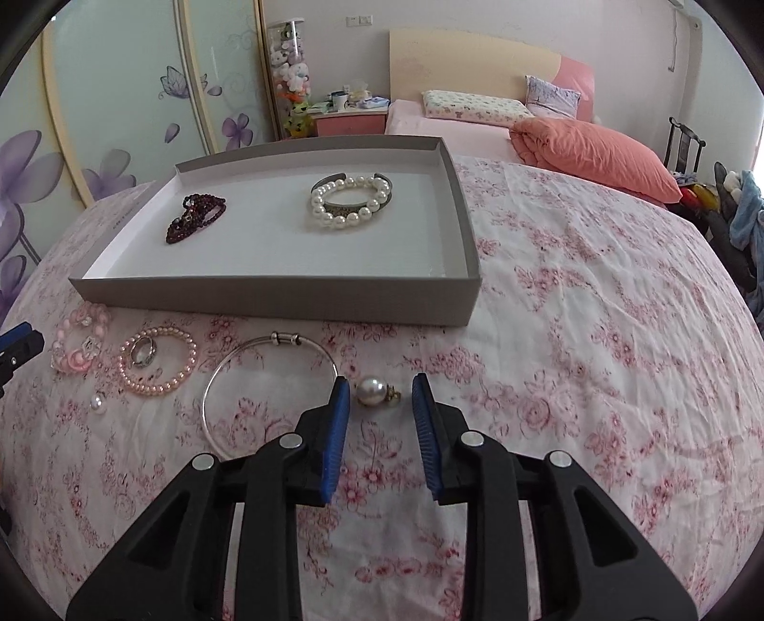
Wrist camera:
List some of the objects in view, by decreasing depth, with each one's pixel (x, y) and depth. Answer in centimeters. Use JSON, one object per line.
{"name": "pink nightstand", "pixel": [353, 121], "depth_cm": 152.1}
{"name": "pillow", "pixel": [544, 99], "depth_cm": 131.3}
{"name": "pillow", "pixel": [473, 108], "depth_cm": 126.9}
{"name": "dark red beaded bracelet", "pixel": [196, 207], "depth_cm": 22.5}
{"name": "white pearl bracelet", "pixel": [329, 215], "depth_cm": 19.7}
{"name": "gray box", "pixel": [416, 262], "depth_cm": 17.6}
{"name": "silver ring", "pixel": [275, 338], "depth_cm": 14.0}
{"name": "pink pearl bracelet", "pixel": [144, 389], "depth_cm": 12.1}
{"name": "pearl earring", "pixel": [371, 391], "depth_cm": 11.8}

